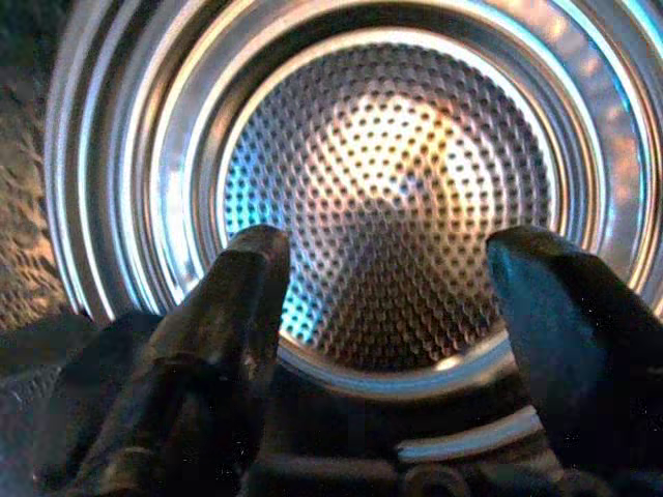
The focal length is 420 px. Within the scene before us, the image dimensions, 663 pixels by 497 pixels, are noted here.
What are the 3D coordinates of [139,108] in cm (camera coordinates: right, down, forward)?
(-18.3, -12.9, 39.7)

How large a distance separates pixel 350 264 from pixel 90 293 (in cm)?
25.9

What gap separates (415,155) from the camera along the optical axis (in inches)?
15.53

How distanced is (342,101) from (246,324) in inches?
14.63

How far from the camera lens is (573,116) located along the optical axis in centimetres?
33.4

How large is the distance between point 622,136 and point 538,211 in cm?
8.5

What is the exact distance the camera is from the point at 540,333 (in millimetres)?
77

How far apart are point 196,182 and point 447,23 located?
28.2 centimetres

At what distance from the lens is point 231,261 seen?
7.3cm

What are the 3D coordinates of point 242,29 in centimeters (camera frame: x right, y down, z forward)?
(-8.0, -19.4, 37.6)

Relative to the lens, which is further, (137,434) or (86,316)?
(86,316)

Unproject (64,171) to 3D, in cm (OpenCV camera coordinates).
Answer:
(-25.1, -6.9, 39.2)

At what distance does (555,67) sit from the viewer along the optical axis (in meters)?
0.33

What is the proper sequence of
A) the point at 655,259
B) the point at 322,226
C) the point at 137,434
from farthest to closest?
1. the point at 322,226
2. the point at 655,259
3. the point at 137,434

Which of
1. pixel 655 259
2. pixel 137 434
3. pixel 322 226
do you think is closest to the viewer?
pixel 137 434

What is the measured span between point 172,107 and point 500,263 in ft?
1.29

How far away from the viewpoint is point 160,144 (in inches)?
16.44

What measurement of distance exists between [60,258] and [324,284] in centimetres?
26.0

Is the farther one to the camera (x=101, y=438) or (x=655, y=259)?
(x=655, y=259)

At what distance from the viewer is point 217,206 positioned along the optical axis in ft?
1.48

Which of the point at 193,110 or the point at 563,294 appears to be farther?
the point at 193,110

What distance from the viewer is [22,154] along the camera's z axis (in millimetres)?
410

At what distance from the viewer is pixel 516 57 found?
1.115 ft
